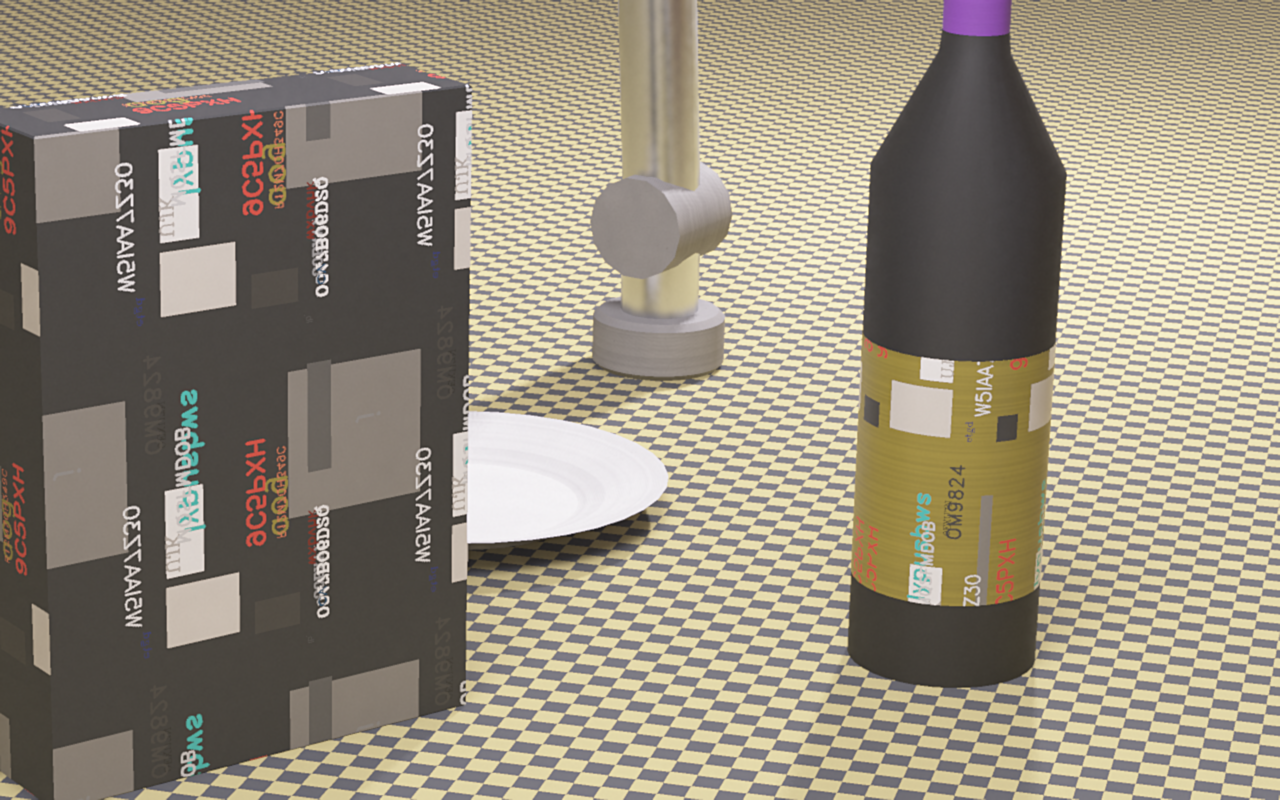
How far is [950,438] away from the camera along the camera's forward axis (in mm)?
1414

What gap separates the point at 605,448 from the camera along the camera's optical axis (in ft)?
5.661

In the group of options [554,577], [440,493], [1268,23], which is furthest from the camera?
[1268,23]

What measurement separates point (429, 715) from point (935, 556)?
0.238 metres

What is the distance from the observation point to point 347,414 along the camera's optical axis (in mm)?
1335

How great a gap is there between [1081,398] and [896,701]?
50.6 cm

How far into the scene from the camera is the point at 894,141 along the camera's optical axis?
4.617 feet

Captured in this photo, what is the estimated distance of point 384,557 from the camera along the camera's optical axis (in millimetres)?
1365

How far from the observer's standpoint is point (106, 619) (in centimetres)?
128.6

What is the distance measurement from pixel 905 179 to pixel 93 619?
400 millimetres

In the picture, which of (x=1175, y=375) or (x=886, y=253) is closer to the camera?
(x=886, y=253)

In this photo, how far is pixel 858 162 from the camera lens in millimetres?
2501

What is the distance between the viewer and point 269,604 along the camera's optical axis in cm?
133.4

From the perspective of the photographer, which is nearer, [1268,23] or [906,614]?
[906,614]

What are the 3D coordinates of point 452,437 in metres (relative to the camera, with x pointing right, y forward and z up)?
(-0.081, 1.372, -0.016)

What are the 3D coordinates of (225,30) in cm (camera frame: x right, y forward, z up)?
(-38.9, 297.8, 34.6)

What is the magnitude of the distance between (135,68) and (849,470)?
1226mm
